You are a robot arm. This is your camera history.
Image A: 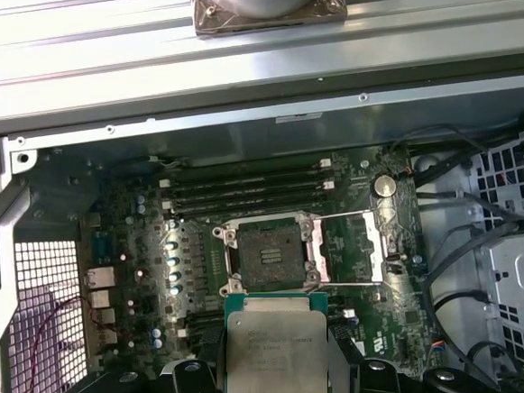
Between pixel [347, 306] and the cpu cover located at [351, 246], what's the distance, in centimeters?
5.4 cm
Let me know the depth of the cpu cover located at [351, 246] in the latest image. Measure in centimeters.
33.4 cm
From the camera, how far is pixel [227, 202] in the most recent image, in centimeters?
33.7 cm
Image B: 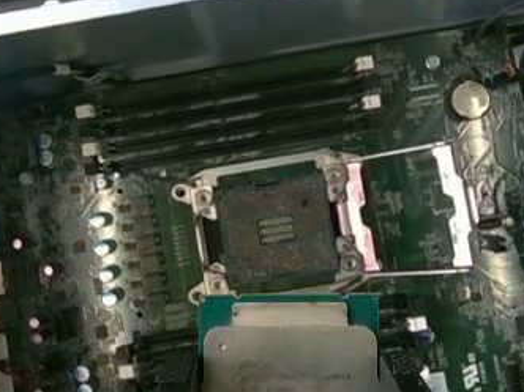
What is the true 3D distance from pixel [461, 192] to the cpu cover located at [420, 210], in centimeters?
2.4 cm
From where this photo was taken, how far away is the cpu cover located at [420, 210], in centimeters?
33.7 cm
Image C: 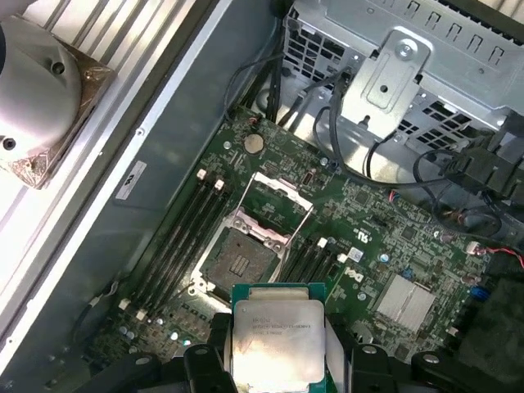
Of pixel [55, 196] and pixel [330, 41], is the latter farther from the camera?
no
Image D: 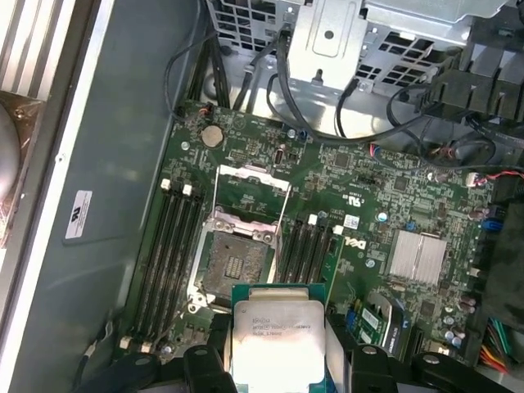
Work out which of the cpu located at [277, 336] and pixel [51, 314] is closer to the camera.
the cpu located at [277, 336]
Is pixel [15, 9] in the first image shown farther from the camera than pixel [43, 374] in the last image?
yes
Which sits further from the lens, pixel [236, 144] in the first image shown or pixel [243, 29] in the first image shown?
pixel [243, 29] in the first image shown
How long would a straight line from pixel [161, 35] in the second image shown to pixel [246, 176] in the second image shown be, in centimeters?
9.7 cm
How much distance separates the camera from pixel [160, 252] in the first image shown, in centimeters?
33.3 cm
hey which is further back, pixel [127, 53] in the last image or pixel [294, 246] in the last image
pixel [294, 246] in the last image
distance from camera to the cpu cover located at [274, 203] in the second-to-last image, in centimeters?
33.2 cm
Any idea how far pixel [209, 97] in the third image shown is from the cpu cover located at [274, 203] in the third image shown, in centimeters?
12.3 cm
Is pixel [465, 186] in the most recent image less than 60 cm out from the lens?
yes
